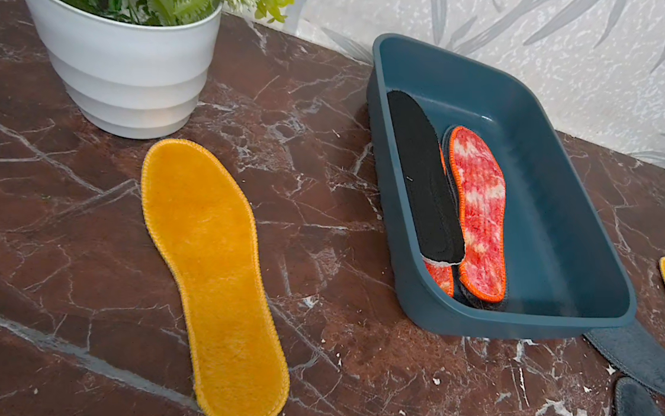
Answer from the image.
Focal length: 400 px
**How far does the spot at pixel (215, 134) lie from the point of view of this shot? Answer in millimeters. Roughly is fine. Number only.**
404

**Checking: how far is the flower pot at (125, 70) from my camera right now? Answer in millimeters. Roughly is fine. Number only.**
303

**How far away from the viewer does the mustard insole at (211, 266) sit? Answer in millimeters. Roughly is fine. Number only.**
317

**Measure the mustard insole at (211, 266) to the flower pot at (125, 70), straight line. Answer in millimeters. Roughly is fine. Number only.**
142

